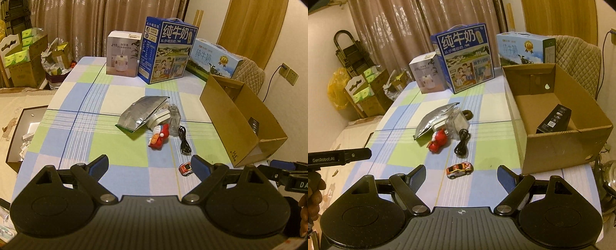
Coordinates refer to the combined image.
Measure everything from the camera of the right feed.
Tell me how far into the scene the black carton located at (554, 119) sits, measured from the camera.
Estimated at 29.2cm.
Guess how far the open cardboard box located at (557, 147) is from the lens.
22.9cm, roughly.
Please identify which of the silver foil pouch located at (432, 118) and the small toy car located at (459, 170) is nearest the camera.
Should be the small toy car.
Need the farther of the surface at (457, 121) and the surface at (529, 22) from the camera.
The surface at (529, 22) is the more distant one.
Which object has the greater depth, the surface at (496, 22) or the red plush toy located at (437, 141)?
The surface at (496, 22) is the more distant one.
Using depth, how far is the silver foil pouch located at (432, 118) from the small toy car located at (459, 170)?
It's about 20.3cm.
